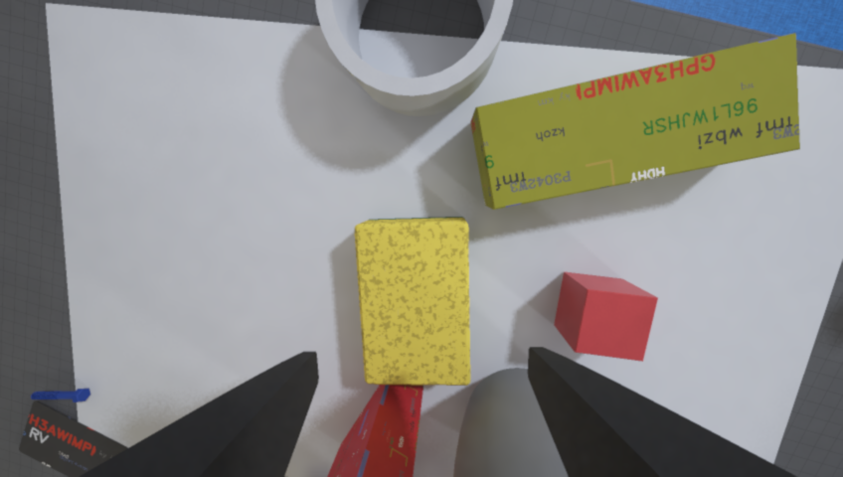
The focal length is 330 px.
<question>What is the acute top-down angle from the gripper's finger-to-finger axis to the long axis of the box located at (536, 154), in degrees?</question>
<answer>11</answer>
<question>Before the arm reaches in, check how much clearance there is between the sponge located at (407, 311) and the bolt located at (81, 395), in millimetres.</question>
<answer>231</answer>
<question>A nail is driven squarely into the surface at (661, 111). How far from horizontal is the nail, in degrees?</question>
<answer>90</answer>
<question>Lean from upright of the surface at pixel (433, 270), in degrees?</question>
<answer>90</answer>
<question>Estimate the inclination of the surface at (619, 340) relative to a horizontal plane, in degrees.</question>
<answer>0</answer>
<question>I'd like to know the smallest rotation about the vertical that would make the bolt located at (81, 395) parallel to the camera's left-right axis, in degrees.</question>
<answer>4</answer>
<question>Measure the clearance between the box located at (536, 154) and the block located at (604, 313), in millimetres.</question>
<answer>52</answer>
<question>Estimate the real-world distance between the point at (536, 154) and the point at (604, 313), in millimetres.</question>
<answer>94</answer>
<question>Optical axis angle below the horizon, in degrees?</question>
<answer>80</answer>
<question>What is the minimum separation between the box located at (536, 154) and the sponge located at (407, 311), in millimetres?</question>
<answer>15</answer>
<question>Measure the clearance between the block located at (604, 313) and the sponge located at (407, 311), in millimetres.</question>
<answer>57</answer>
